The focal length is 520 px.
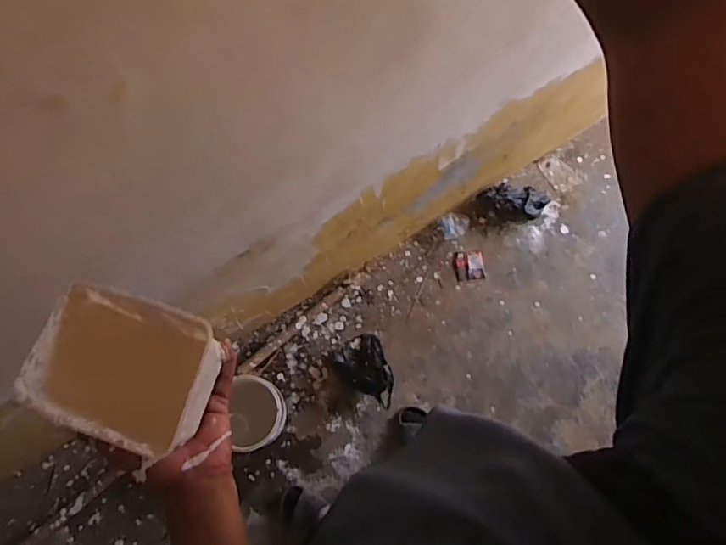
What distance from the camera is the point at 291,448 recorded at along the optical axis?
1.425 meters

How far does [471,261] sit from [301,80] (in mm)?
1072

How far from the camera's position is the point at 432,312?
61.33 inches

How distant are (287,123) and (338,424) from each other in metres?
0.986

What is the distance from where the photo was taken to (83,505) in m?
1.331

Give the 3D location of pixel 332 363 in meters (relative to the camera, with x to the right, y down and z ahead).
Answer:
(-0.087, 0.263, 1.507)

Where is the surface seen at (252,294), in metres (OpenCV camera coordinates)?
(-0.268, 0.052, 1.262)

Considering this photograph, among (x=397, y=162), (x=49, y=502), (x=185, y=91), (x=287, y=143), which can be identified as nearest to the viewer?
(x=185, y=91)

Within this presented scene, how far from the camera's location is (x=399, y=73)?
0.787 meters

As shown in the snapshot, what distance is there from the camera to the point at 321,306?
60.60 inches

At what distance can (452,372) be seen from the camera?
1.523 m

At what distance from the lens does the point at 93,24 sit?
0.444 m

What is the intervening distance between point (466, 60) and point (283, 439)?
106.1 cm

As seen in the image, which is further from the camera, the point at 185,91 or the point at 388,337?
the point at 388,337

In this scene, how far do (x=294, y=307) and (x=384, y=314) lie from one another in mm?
269

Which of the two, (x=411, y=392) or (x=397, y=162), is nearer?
(x=397, y=162)

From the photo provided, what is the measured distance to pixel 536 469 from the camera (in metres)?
0.286

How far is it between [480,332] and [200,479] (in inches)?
47.68

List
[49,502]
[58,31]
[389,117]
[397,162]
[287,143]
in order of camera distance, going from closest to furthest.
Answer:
[58,31] → [287,143] → [389,117] → [397,162] → [49,502]

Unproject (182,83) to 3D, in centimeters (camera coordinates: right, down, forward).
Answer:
(-19.0, -19.8, 54.8)

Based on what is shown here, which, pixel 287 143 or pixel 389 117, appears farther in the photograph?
pixel 389 117

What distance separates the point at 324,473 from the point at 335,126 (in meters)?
0.990

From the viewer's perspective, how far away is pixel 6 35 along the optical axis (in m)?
0.407
